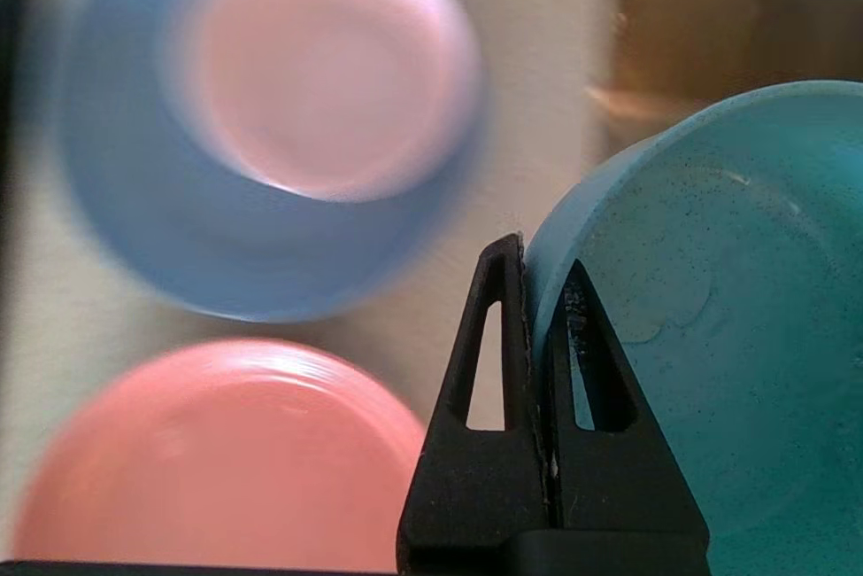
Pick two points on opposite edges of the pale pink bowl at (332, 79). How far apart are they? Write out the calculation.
True span ≈ 15.4 cm
Edge pixels: (175, 79), (478, 79)
Span in pixels = 478 - 175 = 303 px
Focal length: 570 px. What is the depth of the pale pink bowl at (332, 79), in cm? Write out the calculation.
Depth = focal length × true span / span in pixels = 570 × 15.4 / 303 = 29.0 cm
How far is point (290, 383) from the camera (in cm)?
28.9
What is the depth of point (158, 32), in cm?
28.3
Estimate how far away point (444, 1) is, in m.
0.289
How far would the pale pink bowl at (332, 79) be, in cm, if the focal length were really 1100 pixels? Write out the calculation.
Depth = focal length × true span / span in pixels = 1100 × 15.4 / 303 = 55.9 cm
